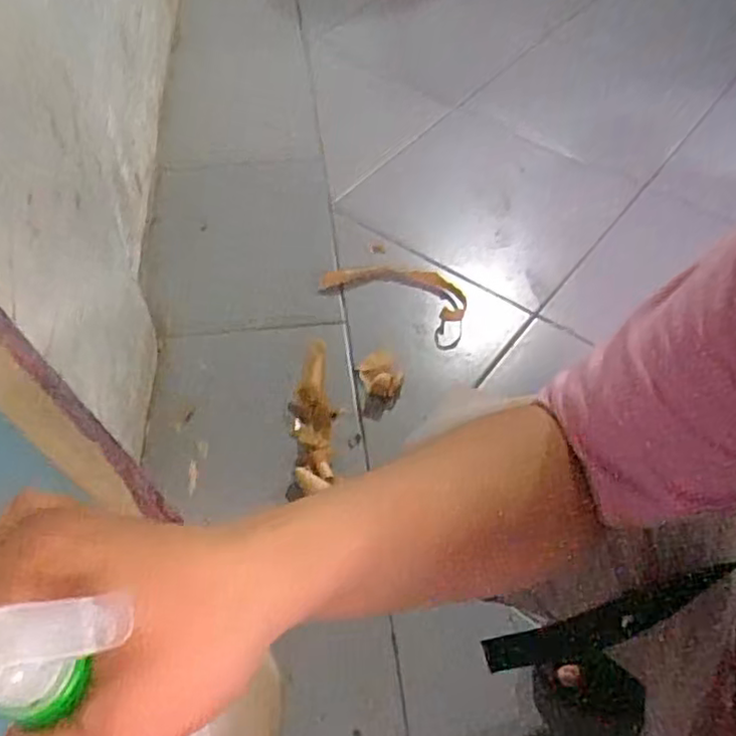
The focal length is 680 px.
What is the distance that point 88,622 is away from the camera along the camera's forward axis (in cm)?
17.2

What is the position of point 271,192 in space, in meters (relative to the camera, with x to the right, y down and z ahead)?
(-0.172, -0.314, 1.214)

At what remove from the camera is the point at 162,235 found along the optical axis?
1191 mm

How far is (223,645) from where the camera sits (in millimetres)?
199

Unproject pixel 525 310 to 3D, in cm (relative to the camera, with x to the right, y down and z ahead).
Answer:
(23.5, -8.6, 101.5)

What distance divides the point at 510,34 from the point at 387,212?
38.5 cm

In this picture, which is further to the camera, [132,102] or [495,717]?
[132,102]

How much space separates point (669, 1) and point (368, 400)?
907 millimetres

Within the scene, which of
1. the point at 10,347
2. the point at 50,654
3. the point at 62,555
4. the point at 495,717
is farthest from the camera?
the point at 495,717

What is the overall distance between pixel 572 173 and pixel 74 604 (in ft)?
4.197

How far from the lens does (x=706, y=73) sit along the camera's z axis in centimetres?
126.8

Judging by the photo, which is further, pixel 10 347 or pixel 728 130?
pixel 728 130

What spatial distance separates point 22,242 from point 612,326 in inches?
32.15

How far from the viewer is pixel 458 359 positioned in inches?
38.28

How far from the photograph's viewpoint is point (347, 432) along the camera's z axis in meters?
0.912

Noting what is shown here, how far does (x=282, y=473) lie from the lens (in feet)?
2.862

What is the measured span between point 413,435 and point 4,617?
31.00 inches

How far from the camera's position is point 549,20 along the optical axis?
1.181m

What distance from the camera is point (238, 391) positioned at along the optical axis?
3.182 ft

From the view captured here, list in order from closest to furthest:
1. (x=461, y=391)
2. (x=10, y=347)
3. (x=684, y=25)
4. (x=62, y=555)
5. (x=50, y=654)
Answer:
(x=50, y=654)
(x=62, y=555)
(x=10, y=347)
(x=461, y=391)
(x=684, y=25)

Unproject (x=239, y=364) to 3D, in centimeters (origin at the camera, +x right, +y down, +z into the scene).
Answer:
(-18.5, -0.5, 98.2)

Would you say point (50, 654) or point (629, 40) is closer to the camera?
point (50, 654)

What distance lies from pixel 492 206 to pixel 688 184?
344 mm
